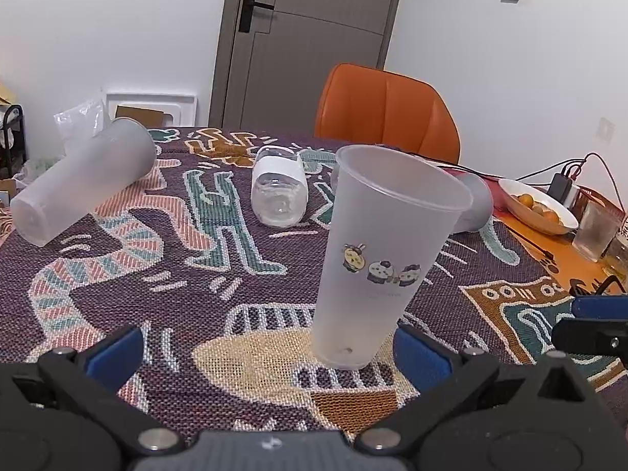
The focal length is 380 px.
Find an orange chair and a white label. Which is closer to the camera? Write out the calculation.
Orange chair: at (385, 110), depth ≈ 103.9 cm
White label: at (279, 167), depth ≈ 42.7 cm
Compare the depths: 42.7 < 103.9
Closer to the camera: white label
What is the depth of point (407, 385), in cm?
27.1
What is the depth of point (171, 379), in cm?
23.9
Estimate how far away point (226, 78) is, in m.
1.754
